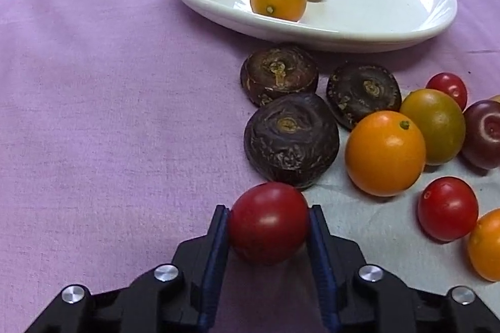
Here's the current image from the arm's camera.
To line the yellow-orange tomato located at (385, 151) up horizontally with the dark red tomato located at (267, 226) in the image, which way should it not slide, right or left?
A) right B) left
A
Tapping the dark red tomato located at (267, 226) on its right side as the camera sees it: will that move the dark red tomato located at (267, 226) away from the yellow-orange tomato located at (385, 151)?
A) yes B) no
A
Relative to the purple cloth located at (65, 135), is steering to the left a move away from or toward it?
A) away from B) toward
B
